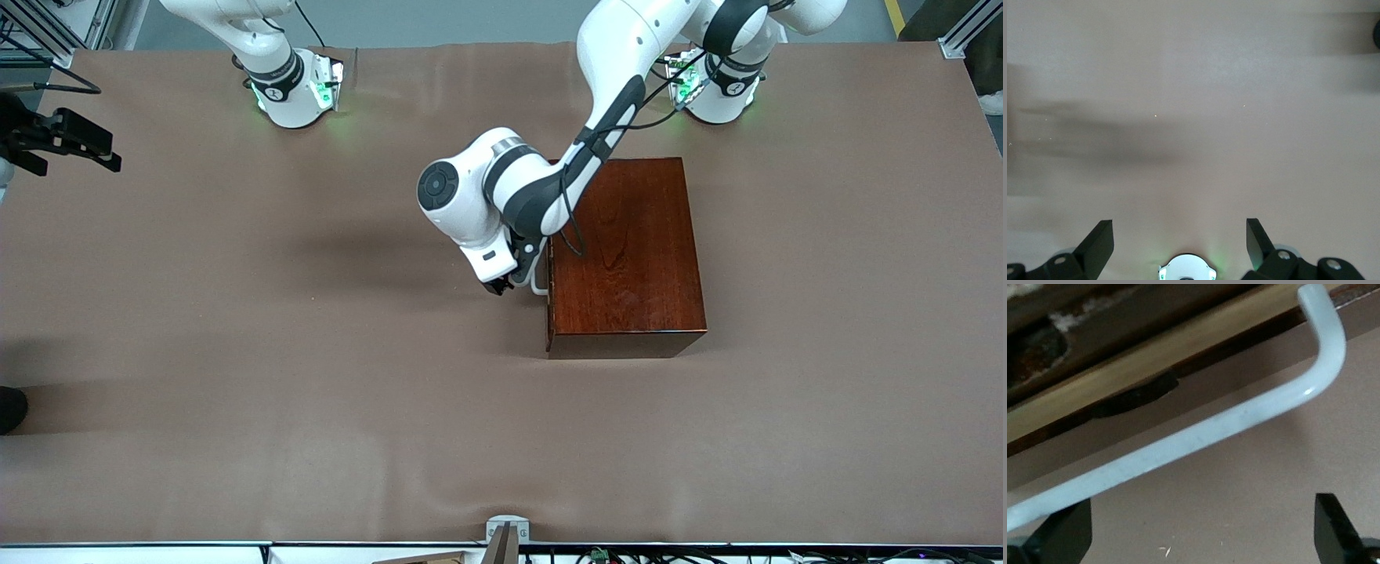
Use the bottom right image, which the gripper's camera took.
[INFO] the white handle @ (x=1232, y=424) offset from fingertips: 1.2 cm right, 5.0 cm up, 4.6 cm back.
